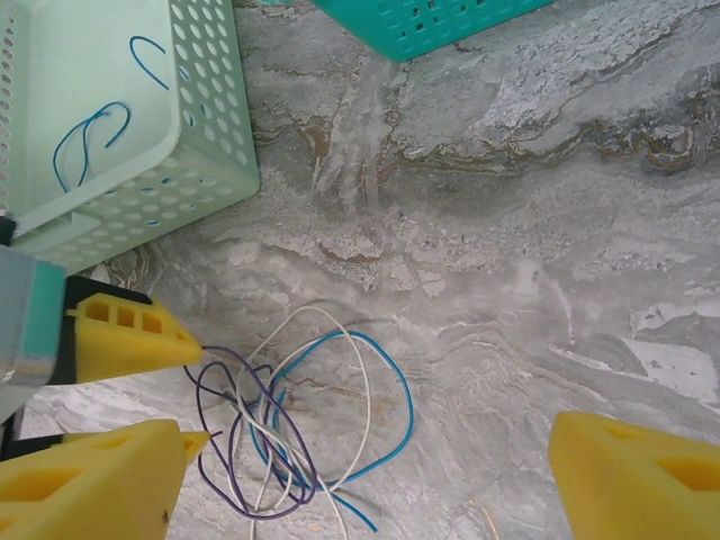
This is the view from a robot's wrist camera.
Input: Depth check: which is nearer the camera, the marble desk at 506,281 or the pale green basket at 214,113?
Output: It's the marble desk.
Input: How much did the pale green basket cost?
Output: I can't tell the basket's price from the photo.
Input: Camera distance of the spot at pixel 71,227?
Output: I'd estimate 25.5 cm.
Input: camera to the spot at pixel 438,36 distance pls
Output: 23.7 cm from the camera.
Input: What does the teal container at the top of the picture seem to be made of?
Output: Plastic, by the look of it.
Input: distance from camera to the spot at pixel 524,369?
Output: 20.2 cm or so.
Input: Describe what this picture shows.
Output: Yellow gripper fingers are seen over a grey marble-patterned surface with a tangle of purple, white and blue cables, a pale green basket holding blue pieces of cable, and part of a teal basket.
